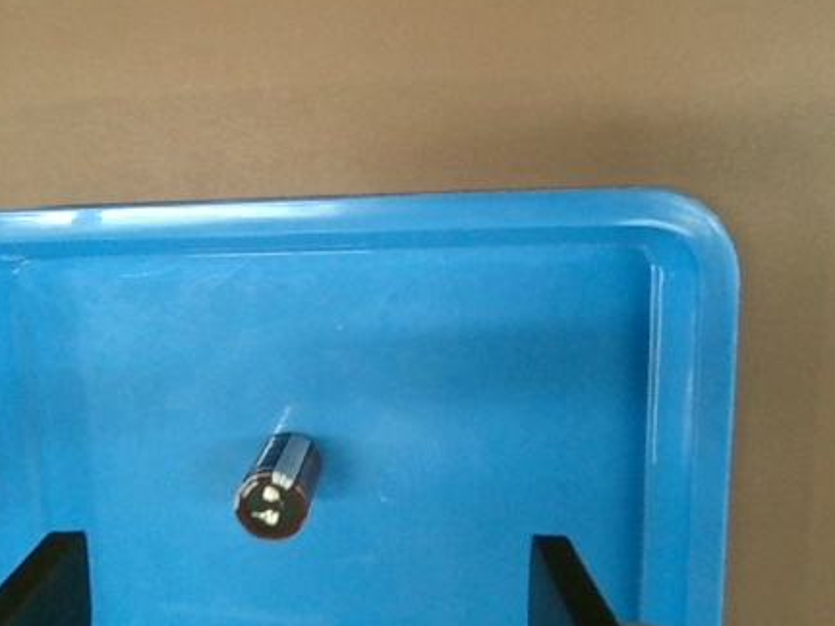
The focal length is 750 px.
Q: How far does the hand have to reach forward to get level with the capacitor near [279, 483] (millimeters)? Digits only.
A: 132
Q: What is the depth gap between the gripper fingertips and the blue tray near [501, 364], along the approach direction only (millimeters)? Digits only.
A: 169
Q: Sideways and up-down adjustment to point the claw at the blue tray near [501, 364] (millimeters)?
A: right 74, up 17
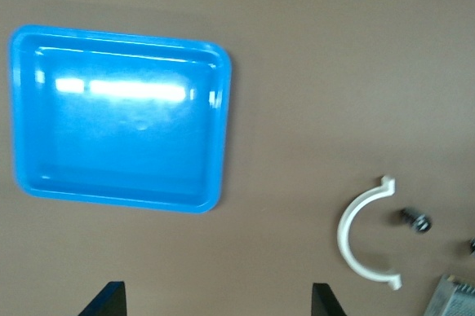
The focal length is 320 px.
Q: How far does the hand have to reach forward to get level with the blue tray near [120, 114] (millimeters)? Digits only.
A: 359
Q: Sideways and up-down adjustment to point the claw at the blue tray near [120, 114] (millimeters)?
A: left 181, up 139
